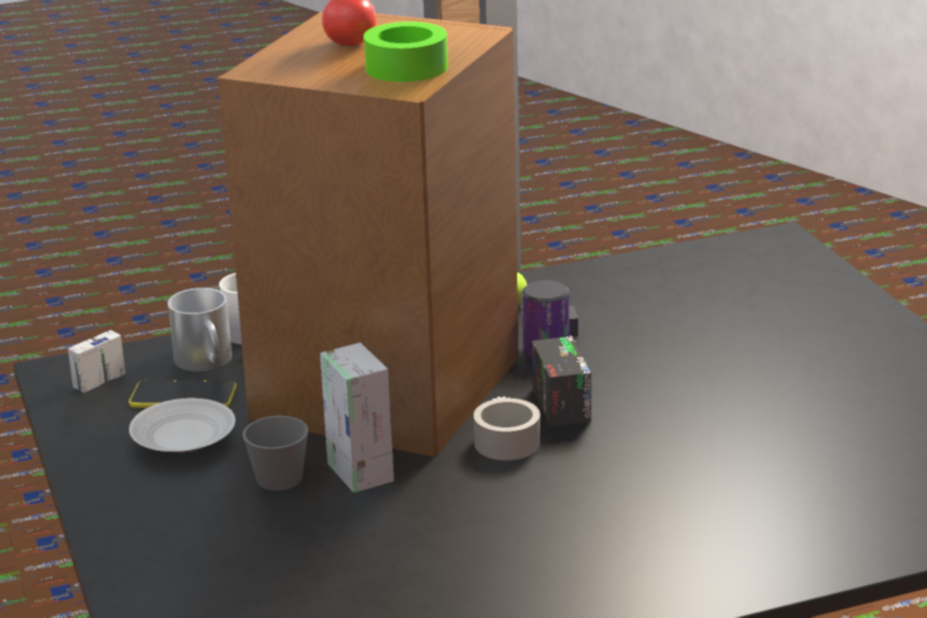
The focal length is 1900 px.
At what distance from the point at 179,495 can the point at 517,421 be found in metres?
0.502

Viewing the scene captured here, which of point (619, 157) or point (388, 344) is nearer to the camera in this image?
point (388, 344)

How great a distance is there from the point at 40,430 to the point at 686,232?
2.599 m

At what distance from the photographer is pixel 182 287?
15.974 ft

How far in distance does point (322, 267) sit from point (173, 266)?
2389 millimetres

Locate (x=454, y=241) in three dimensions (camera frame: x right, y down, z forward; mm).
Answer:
(-13, -94, 2666)

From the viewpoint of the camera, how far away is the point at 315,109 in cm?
255.7

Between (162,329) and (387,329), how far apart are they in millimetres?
2088

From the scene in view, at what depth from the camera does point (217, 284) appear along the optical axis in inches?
192.06

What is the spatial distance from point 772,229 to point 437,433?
3.150 ft

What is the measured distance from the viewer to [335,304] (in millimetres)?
2683

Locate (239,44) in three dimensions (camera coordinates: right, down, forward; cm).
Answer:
(-77.9, -92.0, 660.9)

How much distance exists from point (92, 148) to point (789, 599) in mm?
3804

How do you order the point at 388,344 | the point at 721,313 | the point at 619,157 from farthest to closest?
1. the point at 619,157
2. the point at 721,313
3. the point at 388,344

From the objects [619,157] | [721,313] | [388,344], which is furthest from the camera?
[619,157]

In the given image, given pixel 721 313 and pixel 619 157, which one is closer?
pixel 721 313

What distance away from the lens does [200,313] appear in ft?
9.641

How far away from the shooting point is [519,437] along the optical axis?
270.1cm

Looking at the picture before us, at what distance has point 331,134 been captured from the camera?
2564 millimetres

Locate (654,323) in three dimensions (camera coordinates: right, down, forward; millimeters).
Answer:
(310, 23, 3088)

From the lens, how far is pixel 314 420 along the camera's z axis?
9.150ft

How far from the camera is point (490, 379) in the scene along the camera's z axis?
288.6cm
